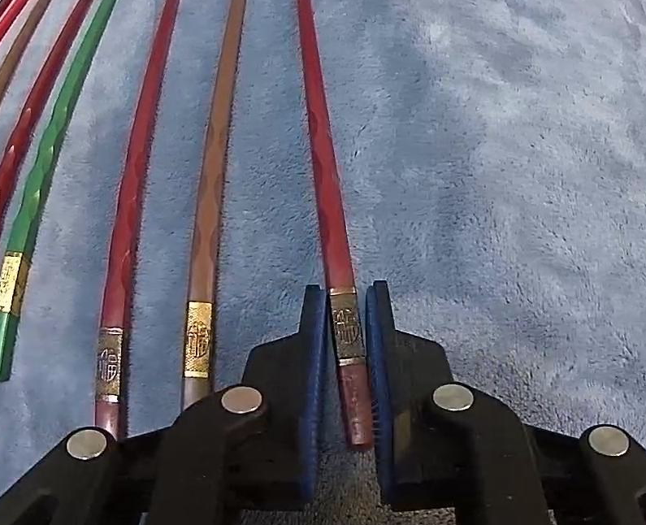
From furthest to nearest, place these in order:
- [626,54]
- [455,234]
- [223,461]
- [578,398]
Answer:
[626,54]
[455,234]
[578,398]
[223,461]

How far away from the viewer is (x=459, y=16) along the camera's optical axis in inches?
6.85

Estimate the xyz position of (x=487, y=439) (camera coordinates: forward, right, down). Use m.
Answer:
(0.072, 0.025, 0.028)

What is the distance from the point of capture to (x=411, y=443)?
7.8 centimetres

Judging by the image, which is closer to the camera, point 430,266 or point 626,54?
point 430,266

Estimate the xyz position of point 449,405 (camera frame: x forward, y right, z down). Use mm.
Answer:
(80, 20, 24)

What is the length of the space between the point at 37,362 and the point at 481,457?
0.118 meters

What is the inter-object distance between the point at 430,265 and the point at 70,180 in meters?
0.117

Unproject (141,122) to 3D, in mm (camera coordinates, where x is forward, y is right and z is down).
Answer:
(155, -61, -45)

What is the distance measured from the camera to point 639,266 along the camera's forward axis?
5.02 inches

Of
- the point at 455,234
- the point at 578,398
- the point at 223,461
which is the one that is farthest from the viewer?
the point at 455,234

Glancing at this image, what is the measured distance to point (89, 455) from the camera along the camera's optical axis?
0.228 ft

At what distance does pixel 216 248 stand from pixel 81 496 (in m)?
0.084

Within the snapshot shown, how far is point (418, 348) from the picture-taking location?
0.324 feet

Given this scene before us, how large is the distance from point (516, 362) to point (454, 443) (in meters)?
0.051

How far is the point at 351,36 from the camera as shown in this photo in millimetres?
171

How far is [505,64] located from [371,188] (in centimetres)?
7.3

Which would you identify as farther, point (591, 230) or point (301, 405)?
point (591, 230)

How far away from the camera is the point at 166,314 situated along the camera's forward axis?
131 millimetres

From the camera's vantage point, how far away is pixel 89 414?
0.120 m

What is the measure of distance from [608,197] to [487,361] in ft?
0.217

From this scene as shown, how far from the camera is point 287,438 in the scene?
3.12 inches

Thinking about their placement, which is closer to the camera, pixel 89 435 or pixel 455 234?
pixel 89 435
